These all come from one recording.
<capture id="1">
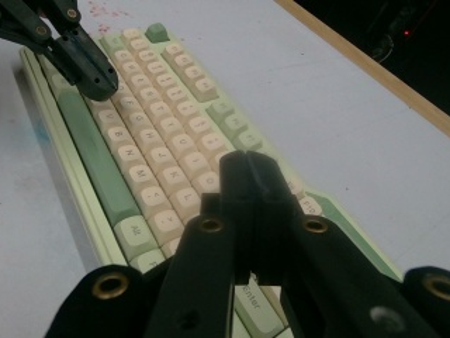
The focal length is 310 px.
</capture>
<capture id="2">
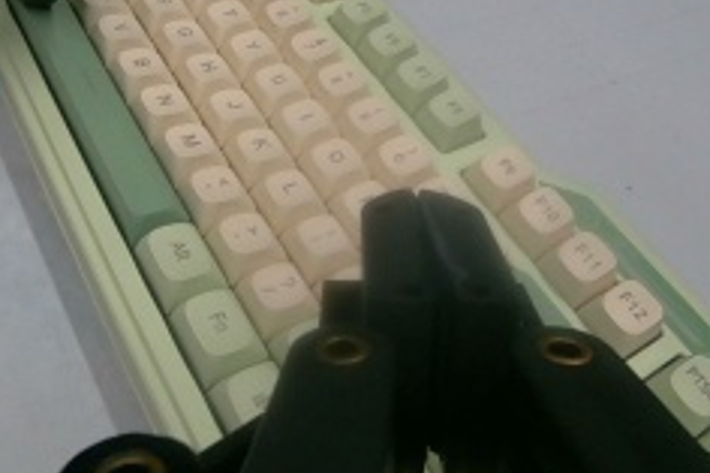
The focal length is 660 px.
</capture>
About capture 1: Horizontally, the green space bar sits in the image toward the left.
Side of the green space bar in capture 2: left.
